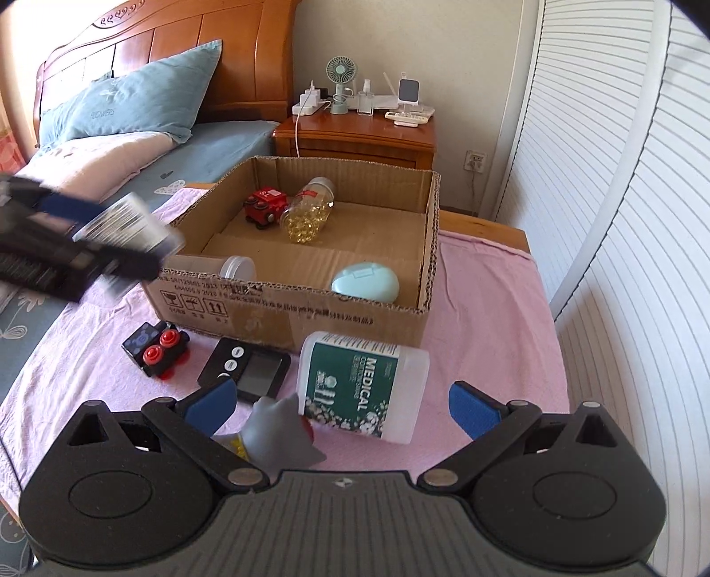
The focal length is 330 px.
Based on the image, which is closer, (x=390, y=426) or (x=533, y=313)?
(x=390, y=426)

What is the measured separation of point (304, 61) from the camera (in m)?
1.00

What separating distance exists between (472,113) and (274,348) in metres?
1.22

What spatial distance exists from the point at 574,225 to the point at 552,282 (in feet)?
0.53

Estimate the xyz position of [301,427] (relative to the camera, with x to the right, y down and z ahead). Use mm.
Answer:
(-29, 79, 203)

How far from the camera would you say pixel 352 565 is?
1.38 inches

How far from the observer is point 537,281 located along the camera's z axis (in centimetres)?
35.6

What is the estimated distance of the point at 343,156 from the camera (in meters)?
0.90

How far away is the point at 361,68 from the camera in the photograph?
3.289ft

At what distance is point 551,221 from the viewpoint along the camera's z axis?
29.13 inches

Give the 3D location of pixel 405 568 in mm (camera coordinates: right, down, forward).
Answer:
(8, 36, 34)

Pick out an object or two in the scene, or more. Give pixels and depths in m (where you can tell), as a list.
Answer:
- black toy train (157, 351): 0.244 m
- green-labelled cotton swab tub (361, 386): 0.207 m
- grey shark toy (280, 432): 0.196 m
- pink cloth (479, 319): 0.313 m
- black digital timer (246, 365): 0.265 m
- clear jar (222, 268)

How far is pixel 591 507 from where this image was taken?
1.48 inches

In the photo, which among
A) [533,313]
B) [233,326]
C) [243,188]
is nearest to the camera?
[233,326]

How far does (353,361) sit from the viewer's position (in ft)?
0.68

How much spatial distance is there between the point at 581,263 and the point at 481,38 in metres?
0.93

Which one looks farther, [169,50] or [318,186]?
[169,50]

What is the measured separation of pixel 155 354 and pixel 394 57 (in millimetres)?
1231
